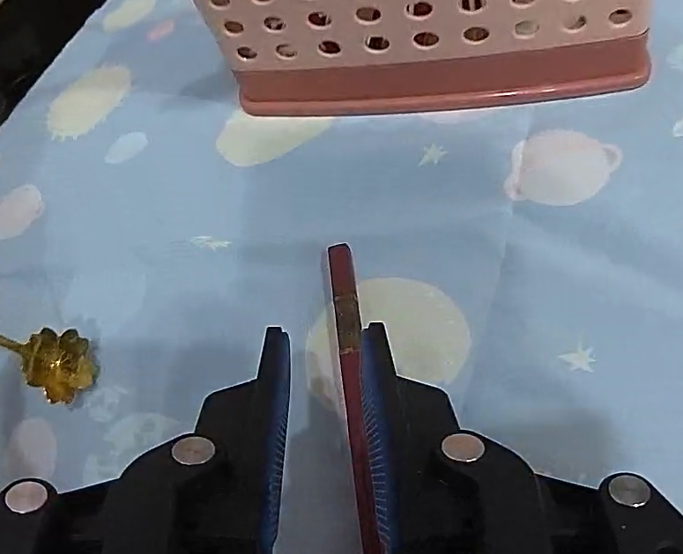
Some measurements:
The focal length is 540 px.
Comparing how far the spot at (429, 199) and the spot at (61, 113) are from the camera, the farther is the spot at (61, 113).
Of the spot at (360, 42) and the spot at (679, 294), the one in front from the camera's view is the spot at (679, 294).
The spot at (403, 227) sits 19 centimeters from the camera.
